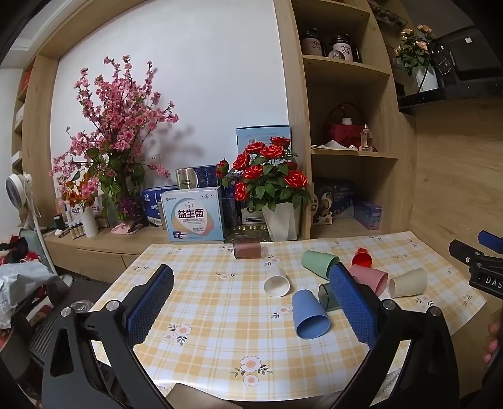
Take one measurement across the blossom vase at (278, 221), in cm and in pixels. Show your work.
Real size ~ 13.2 cm
Edges: (266, 223), (299, 220)
Size in the image = sqrt((299 - 266)**2 + (223 - 220)**2) = 33 px
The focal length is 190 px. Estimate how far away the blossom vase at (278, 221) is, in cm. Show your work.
Depth = focal length * real size / size in the image = 190 * 13.2 / 33 = 76.0 cm
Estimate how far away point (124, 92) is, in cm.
86.6
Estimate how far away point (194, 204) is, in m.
0.812
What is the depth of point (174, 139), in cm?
101.5
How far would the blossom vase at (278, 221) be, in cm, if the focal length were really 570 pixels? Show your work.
Depth = focal length * real size / size in the image = 570 * 13.2 / 33 = 228.0 cm
